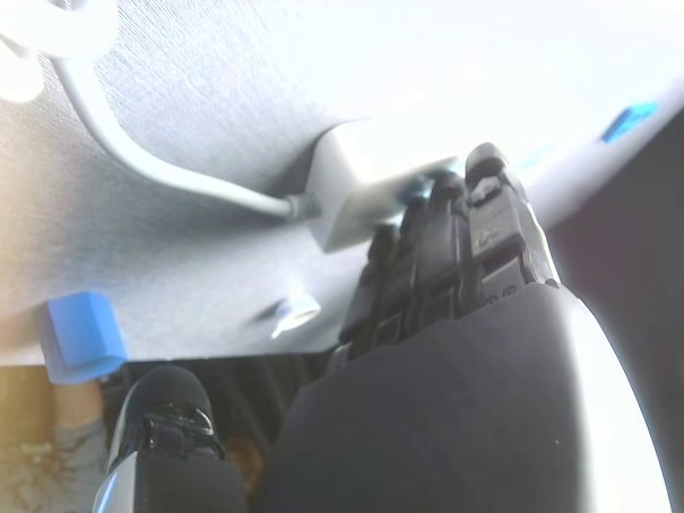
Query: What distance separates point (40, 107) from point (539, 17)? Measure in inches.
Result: 7 in.
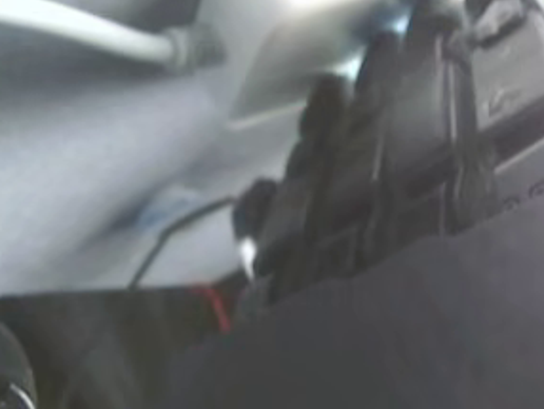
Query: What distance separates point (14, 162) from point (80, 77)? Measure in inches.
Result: 2 in.
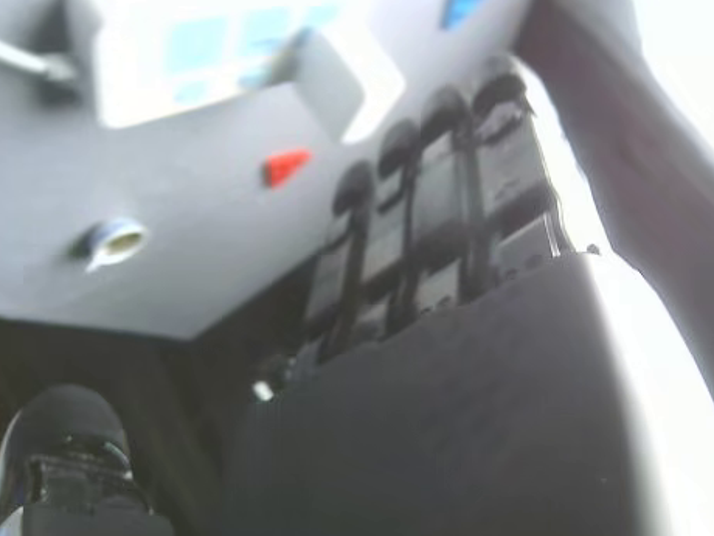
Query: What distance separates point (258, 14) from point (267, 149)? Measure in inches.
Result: 8 in.
